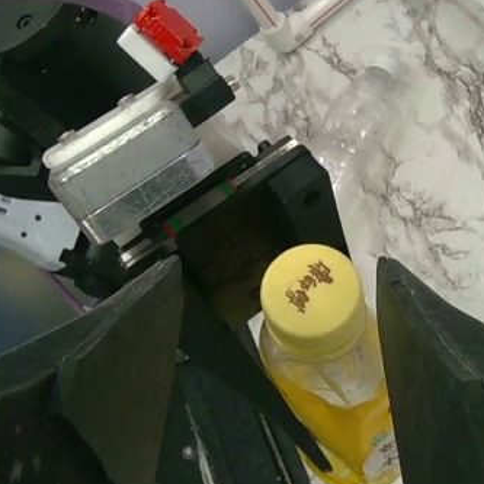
From what you can see, is the yellow cap seen at (313, 301) narrow enough to fit between fingers opened to 1 centimeter?

no

Picture the camera frozen in place: which way must the yellow bottle seen at (319, 337) move to reach the horizontal centre of the image?

left

